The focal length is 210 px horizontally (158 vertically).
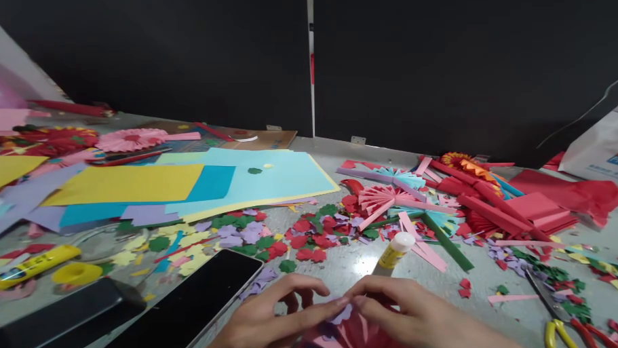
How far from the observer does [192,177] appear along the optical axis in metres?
0.539

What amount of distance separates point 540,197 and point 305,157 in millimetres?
646

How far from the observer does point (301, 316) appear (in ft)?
0.613

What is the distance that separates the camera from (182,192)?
49.5 centimetres

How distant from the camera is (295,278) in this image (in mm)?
210

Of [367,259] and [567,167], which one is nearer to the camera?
[367,259]

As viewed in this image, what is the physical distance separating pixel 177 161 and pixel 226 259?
1.175ft

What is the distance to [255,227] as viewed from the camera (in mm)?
407

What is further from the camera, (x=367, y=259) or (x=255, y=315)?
(x=367, y=259)

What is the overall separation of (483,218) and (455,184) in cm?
13.3

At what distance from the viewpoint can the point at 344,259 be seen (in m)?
0.336

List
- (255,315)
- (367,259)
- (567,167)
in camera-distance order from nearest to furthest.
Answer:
(255,315) → (367,259) → (567,167)

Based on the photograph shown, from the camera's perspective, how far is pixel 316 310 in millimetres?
191

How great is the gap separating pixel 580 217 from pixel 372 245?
55.3 centimetres

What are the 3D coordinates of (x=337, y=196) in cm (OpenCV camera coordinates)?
(6.7, 6.7, 47.8)

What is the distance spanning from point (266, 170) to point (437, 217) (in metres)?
0.414

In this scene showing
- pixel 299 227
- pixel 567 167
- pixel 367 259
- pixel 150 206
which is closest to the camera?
pixel 367 259

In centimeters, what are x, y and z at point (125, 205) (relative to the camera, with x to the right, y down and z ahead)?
(-31.7, 7.8, 47.0)

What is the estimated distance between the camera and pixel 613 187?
0.387 metres

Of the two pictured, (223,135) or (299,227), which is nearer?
(299,227)

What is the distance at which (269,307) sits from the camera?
200mm

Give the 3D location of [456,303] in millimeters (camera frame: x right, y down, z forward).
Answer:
(215, 254, 254)

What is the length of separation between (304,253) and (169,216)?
0.848 ft
